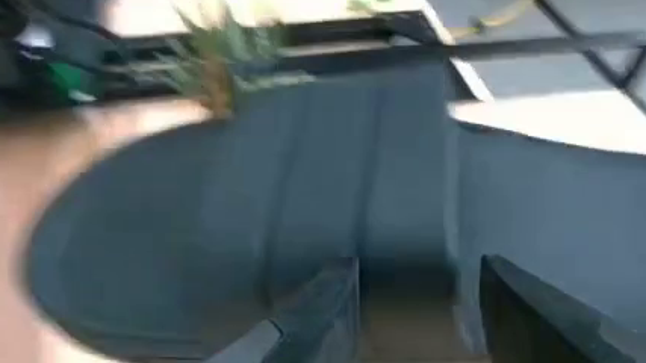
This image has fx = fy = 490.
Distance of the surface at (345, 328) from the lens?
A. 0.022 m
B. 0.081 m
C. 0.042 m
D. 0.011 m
B
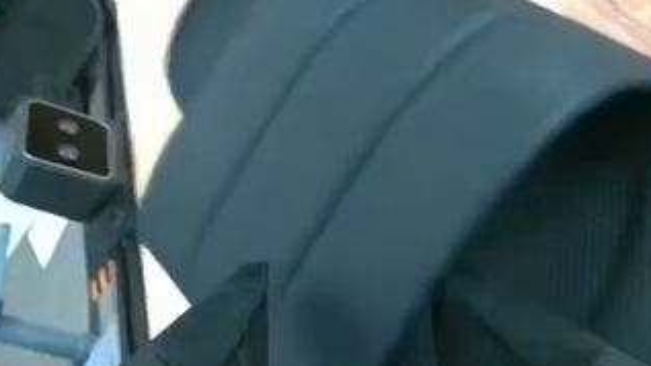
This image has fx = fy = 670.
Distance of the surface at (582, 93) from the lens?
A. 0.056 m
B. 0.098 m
B
